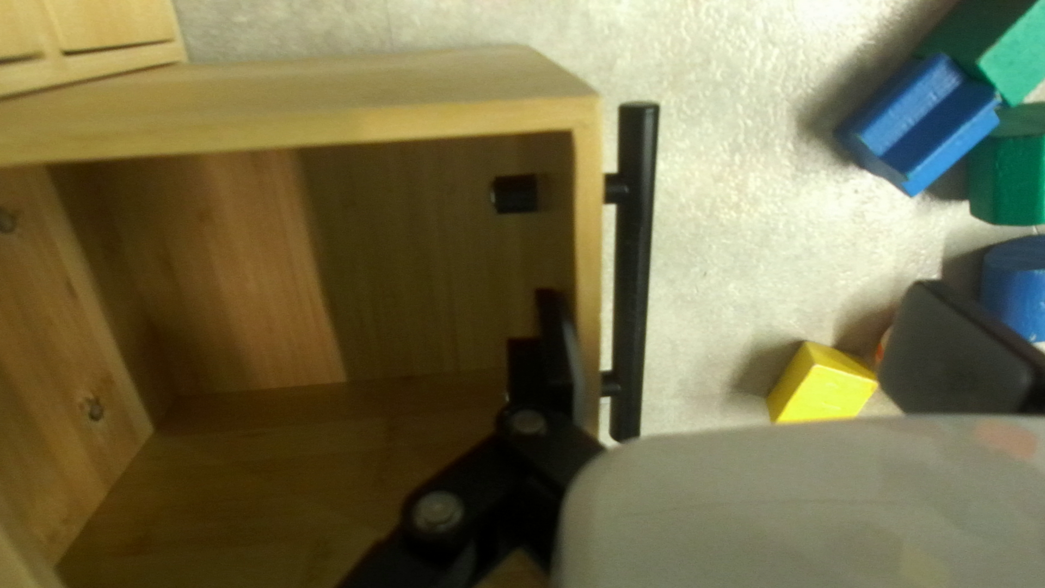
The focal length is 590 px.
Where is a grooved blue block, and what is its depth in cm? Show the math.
Location: (920, 120)
Opposite edges: (888, 83), (958, 160)
Span in the image = sqrt((958 - 888)**2 + (160 - 83)**2) = 104 px
True span ~ 4.1 cm
Distance = focal length * true span / span in the image = 590 * 4.1 / 104 = 23.3 cm
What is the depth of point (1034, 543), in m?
0.065
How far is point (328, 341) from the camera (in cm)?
28.2
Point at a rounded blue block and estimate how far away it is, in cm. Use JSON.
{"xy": [1012, 286], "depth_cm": 26.6}
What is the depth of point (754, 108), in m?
0.251
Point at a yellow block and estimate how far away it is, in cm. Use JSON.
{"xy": [818, 384], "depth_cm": 28.4}
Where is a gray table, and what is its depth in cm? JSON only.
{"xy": [729, 218], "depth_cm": 27.3}
